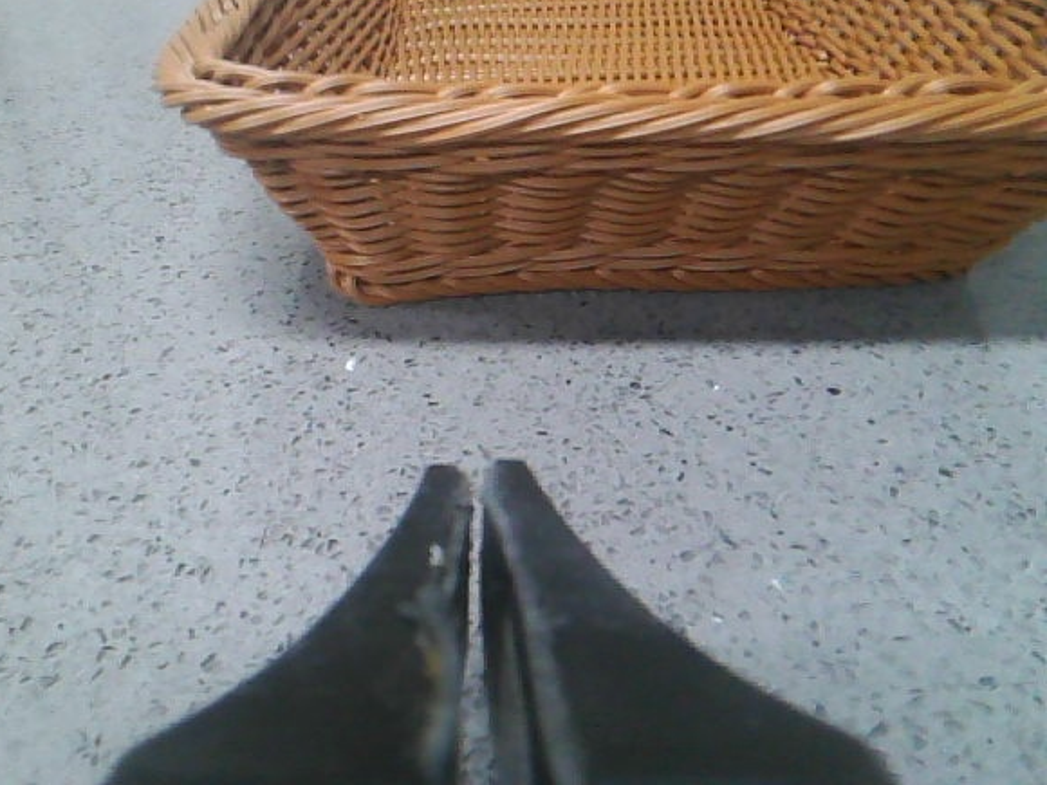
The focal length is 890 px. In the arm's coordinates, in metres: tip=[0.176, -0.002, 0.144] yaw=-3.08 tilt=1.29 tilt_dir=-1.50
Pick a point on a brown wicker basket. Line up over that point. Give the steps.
Brown wicker basket: at (482, 103)
Going straight down, the gripper lands at: (459, 738)
Offset right in the image ≈ 0.002 m
Offset up in the image ≈ 0.096 m
Image right, in the arm's axes = (cos(yaw), sin(yaw)) = (cos(-3.08), sin(-3.08)) = (-0.998, -0.062)
Image up, in the arm's axes = (-sin(yaw), cos(yaw)) = (0.062, -0.998)
Move = offset right × image right + offset up × image up = 0.002 × (-0.998, -0.062) + 0.096 × (0.062, -0.998) = (0.004, -0.096) m
New position = tip + move = (0.176, -0.002) + (0.004, -0.096) = (0.180, -0.098) m
Length of the move = √(0.004² + (-0.096)²) = 0.096 m
Already lined up (within 0.02 m)? 0.096 ≥ 0.02, so no
